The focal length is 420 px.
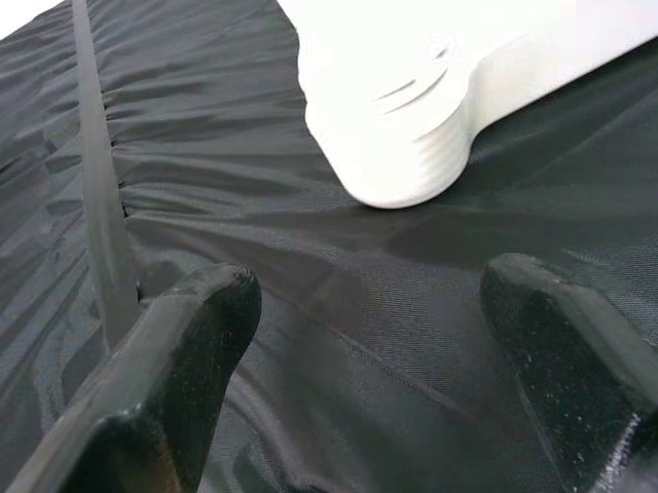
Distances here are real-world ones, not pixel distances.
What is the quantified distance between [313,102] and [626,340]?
0.099 meters

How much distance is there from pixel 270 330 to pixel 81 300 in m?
0.104

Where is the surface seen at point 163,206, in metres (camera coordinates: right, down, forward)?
(-0.082, -0.019, 0.204)

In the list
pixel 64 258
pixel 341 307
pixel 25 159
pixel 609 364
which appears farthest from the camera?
pixel 25 159

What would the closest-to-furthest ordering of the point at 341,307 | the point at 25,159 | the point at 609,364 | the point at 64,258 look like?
the point at 609,364 < the point at 341,307 < the point at 64,258 < the point at 25,159

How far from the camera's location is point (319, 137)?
134 millimetres

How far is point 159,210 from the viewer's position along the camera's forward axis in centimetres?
20.4

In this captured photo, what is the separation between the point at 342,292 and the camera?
0.458 feet

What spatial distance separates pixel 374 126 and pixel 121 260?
138 millimetres

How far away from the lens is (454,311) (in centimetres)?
12.0

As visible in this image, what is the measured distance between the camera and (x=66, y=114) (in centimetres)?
32.1

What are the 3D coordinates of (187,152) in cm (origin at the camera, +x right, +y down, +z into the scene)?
(-7.8, -5.0, 22.5)

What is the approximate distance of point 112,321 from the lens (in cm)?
17.0

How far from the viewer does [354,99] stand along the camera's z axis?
0.114 m

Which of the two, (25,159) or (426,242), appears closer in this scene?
(426,242)

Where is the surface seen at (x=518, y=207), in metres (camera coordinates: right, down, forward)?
(0.059, -0.012, 0.133)

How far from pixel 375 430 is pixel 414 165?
76mm

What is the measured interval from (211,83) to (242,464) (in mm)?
219

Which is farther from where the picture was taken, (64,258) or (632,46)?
(64,258)

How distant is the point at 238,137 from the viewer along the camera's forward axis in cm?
21.5

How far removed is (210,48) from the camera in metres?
0.287

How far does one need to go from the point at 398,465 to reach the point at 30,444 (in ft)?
0.442
